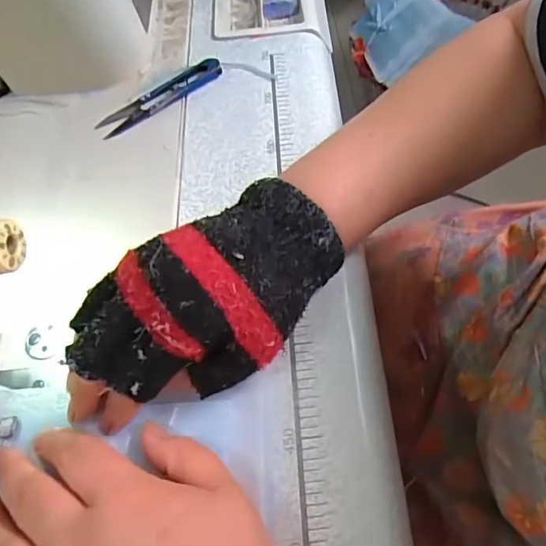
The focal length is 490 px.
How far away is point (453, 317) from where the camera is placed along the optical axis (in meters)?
0.432

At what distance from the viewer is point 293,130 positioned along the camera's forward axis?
1.164 ft

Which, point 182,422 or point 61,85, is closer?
point 182,422

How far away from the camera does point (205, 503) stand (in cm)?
21.3

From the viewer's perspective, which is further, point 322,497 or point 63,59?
point 63,59

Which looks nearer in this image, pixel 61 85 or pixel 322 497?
pixel 322 497

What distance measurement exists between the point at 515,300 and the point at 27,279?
37.1cm

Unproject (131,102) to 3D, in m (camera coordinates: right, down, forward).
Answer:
(-0.109, -0.132, 0.382)

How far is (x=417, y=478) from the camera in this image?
0.435 metres

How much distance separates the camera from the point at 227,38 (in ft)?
1.339

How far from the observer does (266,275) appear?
23.8 centimetres

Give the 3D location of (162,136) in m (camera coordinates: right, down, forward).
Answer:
(-0.080, -0.100, 0.360)

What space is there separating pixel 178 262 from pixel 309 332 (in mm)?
88

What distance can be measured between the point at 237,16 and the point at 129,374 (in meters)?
0.352

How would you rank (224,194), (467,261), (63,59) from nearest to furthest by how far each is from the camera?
(224,194)
(63,59)
(467,261)

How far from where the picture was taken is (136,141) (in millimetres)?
362

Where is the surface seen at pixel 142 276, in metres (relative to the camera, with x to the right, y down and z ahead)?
(-0.060, 0.001, 0.233)

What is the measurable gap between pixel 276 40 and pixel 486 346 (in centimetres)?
32.2

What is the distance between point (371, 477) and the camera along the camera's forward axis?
243 millimetres

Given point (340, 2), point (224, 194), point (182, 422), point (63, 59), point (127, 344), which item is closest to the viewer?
point (127, 344)

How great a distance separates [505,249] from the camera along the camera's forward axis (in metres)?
0.430

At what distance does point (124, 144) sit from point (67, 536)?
252 millimetres

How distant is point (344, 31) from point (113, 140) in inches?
49.72
